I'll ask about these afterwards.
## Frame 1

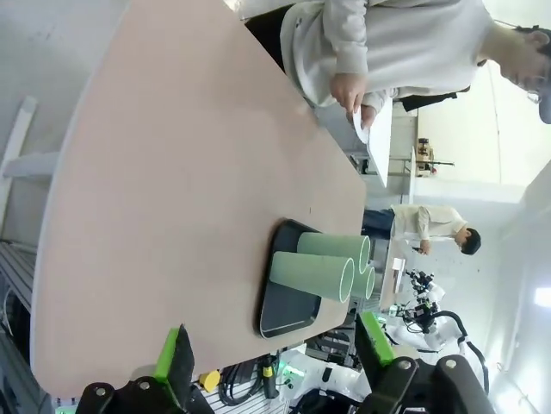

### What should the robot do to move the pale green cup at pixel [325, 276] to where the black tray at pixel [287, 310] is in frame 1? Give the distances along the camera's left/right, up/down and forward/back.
2.4 inches to the left, 4.7 inches down, 6.9 inches forward

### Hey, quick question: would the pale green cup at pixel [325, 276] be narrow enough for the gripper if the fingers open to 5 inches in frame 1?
yes

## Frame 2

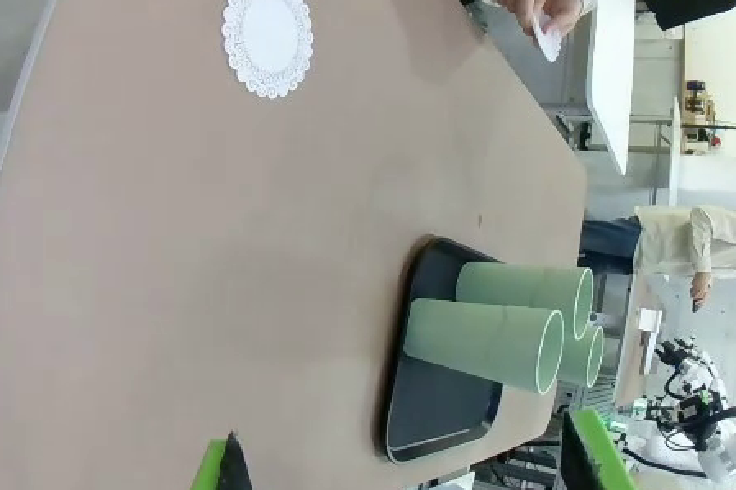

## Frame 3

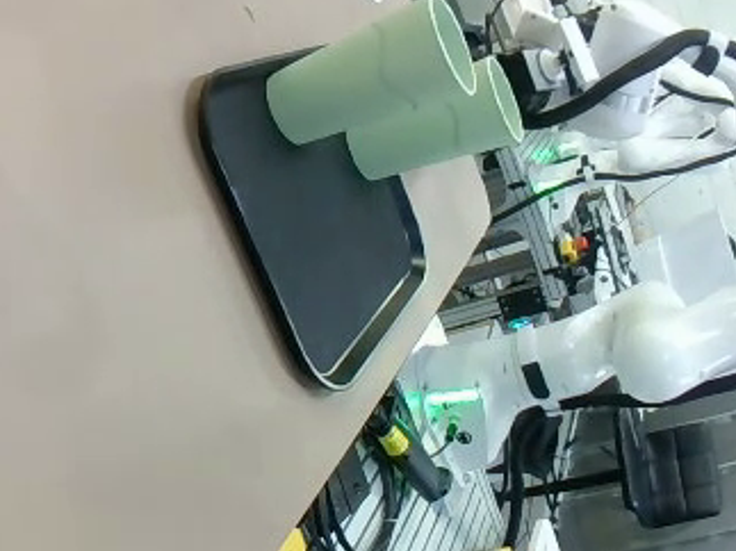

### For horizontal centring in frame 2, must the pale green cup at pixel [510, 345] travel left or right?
left

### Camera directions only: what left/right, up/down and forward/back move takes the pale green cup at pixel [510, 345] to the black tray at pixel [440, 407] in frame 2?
2.3 inches to the left, 4.8 inches down, 7.1 inches forward

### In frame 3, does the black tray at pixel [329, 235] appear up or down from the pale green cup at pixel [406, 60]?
down

